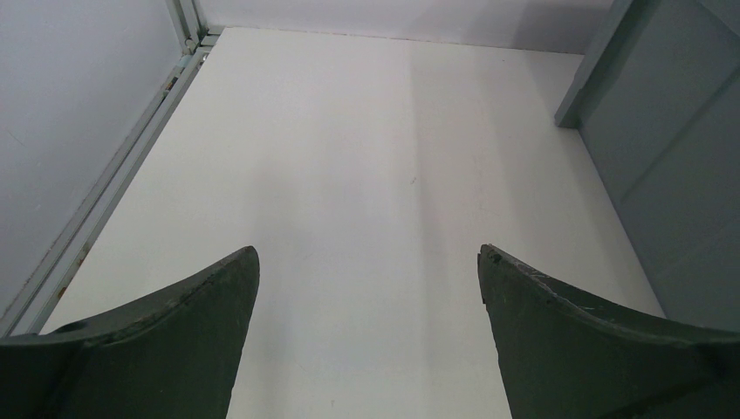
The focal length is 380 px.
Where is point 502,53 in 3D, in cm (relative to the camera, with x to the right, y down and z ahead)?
(16.7, -20.2, 47.8)

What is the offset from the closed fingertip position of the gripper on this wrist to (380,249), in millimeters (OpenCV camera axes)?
(8, 11, 136)

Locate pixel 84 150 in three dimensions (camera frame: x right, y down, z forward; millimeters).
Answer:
(-264, -56, 341)

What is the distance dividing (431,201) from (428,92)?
15.6cm

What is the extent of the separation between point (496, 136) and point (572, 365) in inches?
12.72

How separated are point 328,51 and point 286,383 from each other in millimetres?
378

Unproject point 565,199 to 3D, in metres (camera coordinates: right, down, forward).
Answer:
(0.171, -0.010, 0.328)

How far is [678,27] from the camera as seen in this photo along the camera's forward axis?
258mm

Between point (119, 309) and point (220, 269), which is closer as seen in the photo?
point (119, 309)

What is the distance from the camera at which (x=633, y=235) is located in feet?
0.97

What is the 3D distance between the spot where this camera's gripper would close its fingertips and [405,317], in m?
0.12

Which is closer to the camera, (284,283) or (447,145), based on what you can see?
(284,283)

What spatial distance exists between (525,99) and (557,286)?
0.37 metres

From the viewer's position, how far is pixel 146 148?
1.194ft

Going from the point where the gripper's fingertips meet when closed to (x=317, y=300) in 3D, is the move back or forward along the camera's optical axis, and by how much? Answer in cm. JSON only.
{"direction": "forward", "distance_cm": 10.7}

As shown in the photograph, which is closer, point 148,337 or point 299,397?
point 148,337

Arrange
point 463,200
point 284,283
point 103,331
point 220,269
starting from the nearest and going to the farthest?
point 103,331 → point 220,269 → point 284,283 → point 463,200

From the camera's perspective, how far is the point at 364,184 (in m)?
0.33

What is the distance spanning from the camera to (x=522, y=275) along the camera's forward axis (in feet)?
0.36

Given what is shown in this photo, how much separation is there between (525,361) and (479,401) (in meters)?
0.14

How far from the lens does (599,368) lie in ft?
0.24

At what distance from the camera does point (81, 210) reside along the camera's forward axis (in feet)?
1.08

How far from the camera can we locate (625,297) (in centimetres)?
27.1

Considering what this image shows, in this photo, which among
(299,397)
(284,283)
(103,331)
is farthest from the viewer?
(284,283)

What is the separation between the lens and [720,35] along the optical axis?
227mm

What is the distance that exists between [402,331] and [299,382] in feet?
0.23

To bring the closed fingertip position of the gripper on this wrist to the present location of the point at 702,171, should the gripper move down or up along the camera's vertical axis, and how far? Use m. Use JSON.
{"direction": "up", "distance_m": 0.043}
